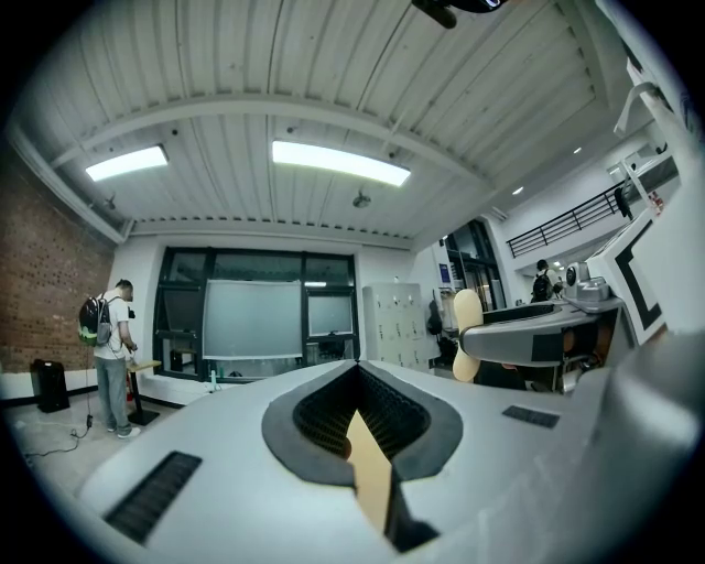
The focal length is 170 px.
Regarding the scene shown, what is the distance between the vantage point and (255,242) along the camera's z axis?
2.389 meters

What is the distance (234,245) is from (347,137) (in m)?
2.319

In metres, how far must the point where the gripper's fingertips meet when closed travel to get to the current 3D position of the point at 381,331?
2.153

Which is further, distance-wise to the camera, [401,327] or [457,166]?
[401,327]

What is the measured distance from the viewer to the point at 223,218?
2049mm

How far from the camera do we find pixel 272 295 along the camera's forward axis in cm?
247.0

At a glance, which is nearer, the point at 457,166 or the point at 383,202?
the point at 457,166

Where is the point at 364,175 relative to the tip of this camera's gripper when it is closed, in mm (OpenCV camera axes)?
(75, -947, 1172)

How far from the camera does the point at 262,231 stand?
225.7 cm

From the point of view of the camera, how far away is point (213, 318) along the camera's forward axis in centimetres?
204.6

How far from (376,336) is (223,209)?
2.754 metres

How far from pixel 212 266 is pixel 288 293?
4.566ft

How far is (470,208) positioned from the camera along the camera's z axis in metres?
1.960

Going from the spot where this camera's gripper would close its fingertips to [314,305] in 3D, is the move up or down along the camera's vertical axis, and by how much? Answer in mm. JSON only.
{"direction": "down", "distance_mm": 367}

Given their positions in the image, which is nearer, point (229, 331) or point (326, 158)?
point (326, 158)

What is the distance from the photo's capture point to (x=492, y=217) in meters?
5.684

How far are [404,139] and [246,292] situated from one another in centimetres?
279.7

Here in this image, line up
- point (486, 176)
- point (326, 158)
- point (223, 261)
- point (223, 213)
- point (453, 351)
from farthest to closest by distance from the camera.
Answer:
point (453, 351) → point (223, 261) → point (223, 213) → point (486, 176) → point (326, 158)

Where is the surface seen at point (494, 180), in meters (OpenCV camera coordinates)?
(1.777, -1.276, 1.549)

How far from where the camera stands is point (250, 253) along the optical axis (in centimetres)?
254.2

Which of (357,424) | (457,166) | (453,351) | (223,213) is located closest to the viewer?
(357,424)

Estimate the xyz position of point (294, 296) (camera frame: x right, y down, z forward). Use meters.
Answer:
(-0.964, 0.272, 2.585)

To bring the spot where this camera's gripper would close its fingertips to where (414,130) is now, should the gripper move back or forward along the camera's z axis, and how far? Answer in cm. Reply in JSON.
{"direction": "forward", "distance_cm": 102.9}

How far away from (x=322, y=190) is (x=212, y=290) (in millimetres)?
2256

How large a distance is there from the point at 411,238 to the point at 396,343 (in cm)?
210.3

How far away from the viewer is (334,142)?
4.132 ft

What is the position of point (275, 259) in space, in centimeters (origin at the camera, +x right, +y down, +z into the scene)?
(-134.0, -35.4, 267.1)
